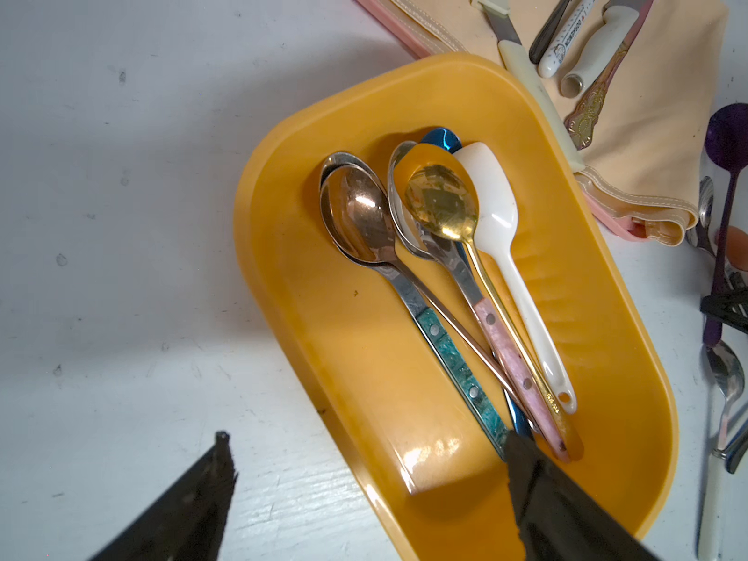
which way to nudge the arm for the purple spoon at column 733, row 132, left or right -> right
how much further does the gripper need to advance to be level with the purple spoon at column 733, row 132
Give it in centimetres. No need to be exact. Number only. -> 26
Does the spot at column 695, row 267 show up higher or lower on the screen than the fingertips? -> higher
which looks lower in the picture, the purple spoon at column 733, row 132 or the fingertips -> the fingertips
